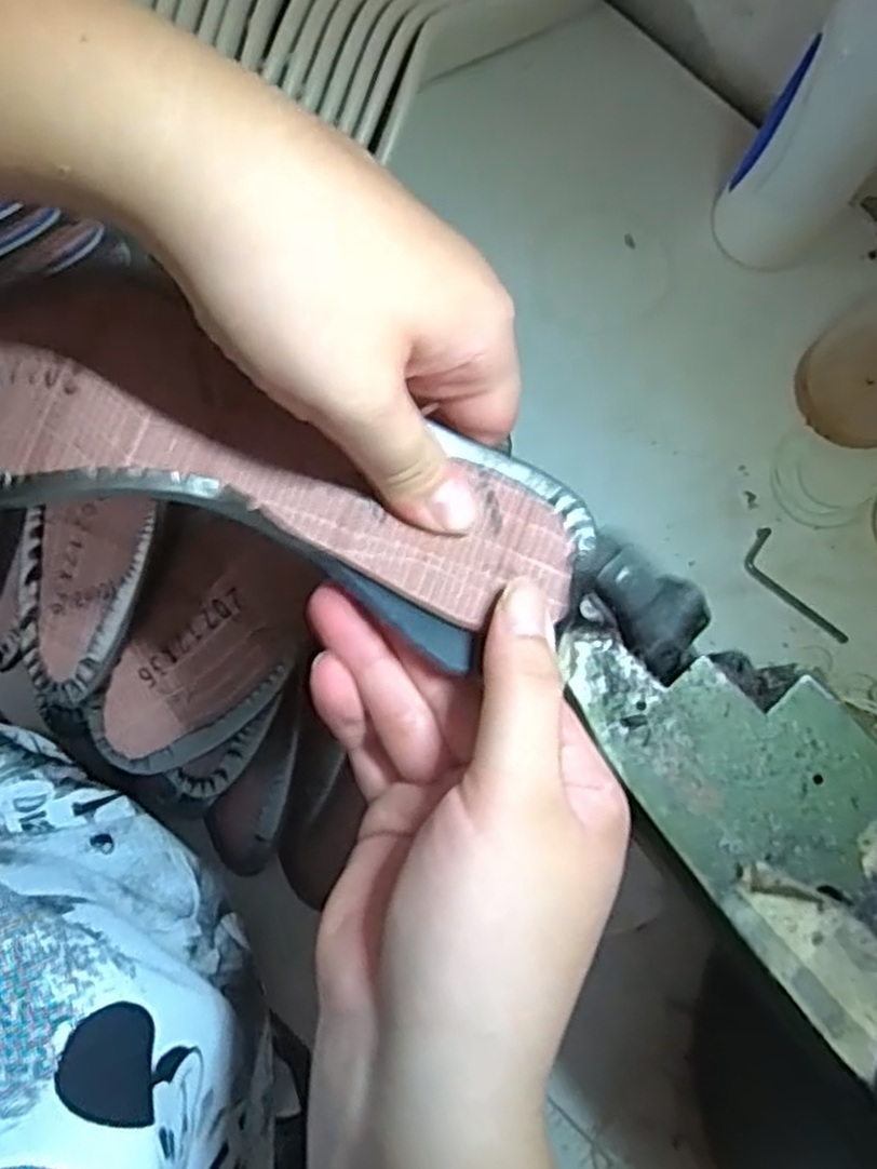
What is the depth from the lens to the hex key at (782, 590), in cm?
43.1
